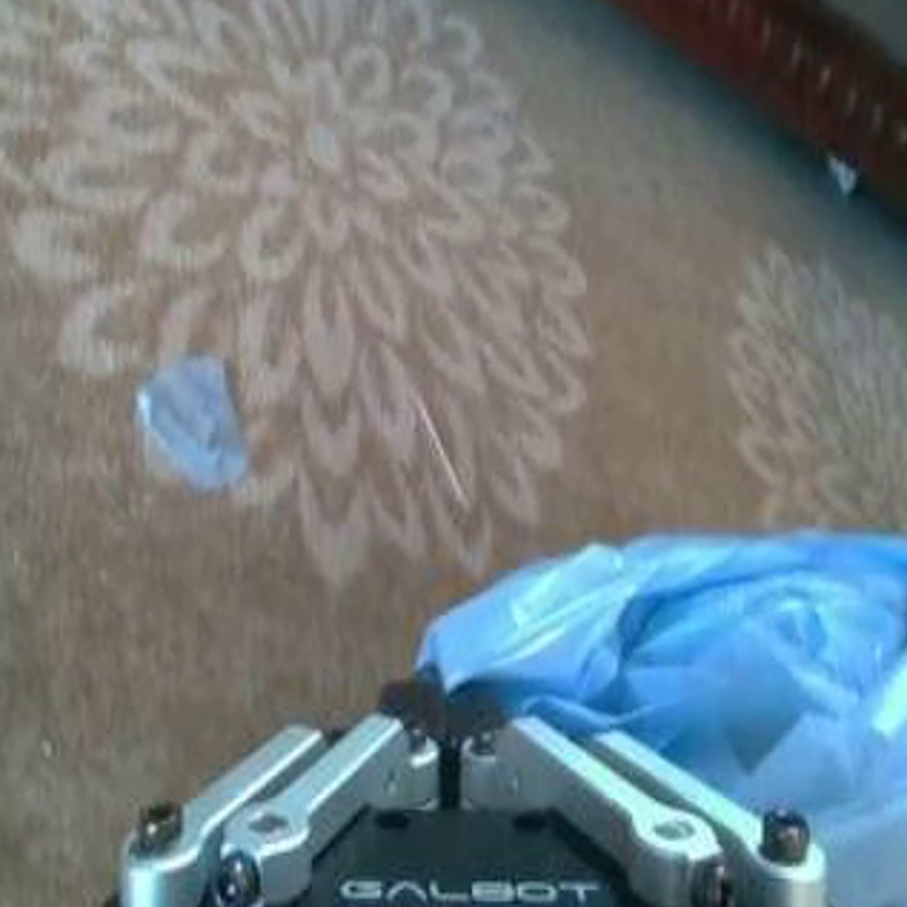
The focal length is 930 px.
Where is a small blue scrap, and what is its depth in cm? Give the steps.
Position in the image: (187, 416)
Opposite edges: (150, 437), (235, 415)
Apparent size = sqrt((235 - 150)**2 + (437 - 415)**2) = 88 px
Real size ~ 4.6 cm
Distance = focal length * real size / apparent size = 930 * 4.6 / 88 = 48.6 cm
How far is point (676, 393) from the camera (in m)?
0.720
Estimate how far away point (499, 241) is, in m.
0.664
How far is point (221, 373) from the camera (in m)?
0.491
